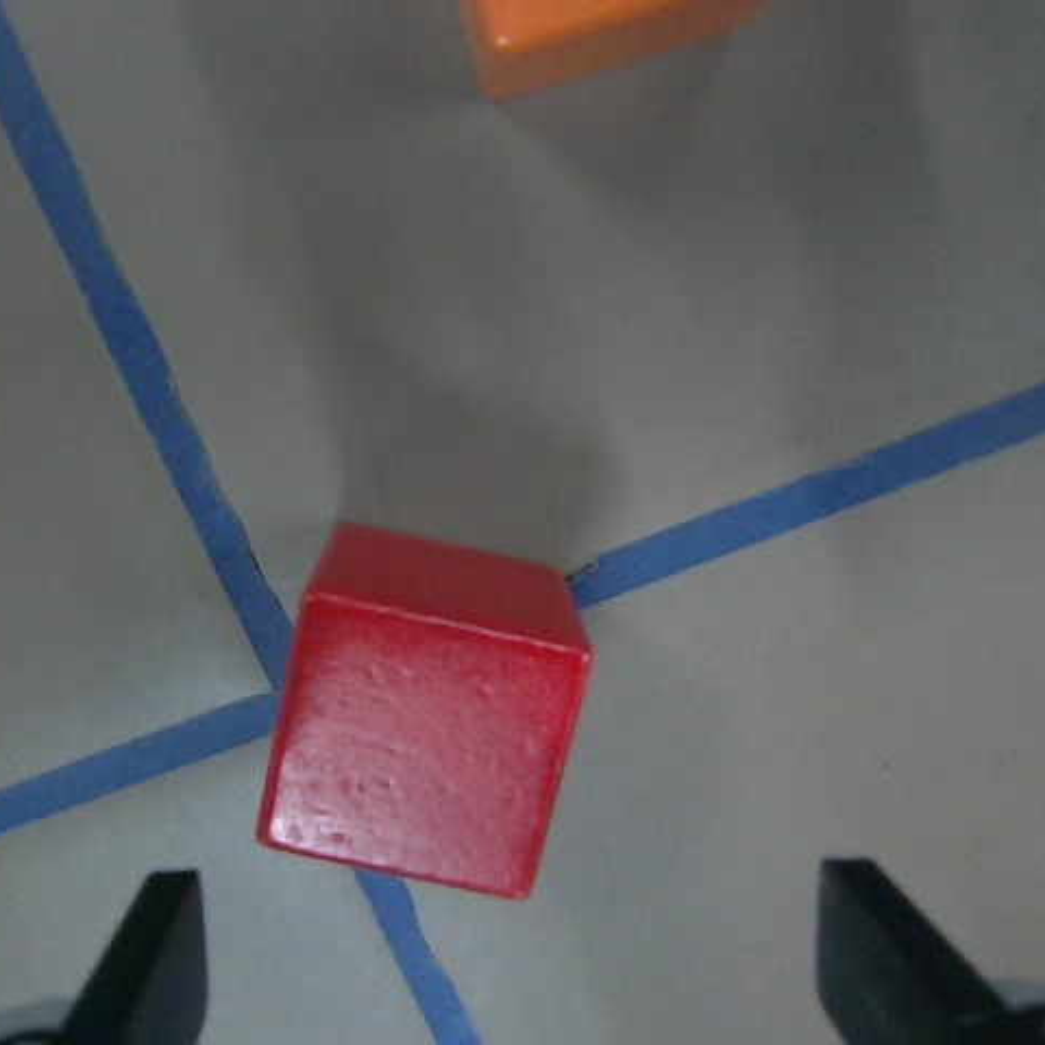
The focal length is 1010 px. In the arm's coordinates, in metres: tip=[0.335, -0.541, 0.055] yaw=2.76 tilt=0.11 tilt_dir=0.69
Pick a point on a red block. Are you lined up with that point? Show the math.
Red block: at (440, 654)
Where the gripper would land: (504, 843)
Gap right in the picture ≈ -0.011 m
Gap up in the picture ≈ 0.035 m
Picture right, in the arm's axes = (cos(yaw), sin(yaw)) = (cos(2.76), sin(2.76)) = (-0.928, 0.372)
Picture up, in the arm's axes = (-sin(yaw), cos(yaw)) = (-0.372, -0.928)
Move = gap right * picture right + gap up * picture up = -0.011 * (-0.928, 0.372) + 0.035 * (-0.372, -0.928) = (-0.003, -0.037) m
Target = tip + move = (0.335, -0.541) + (-0.003, -0.037) = (0.332, -0.578) m
Distance to move = sqrt((-0.003)^2 + (-0.037)^2) = 0.037 m
Lined up (within 0.02 m)? 0.037 >= 0.02, so no
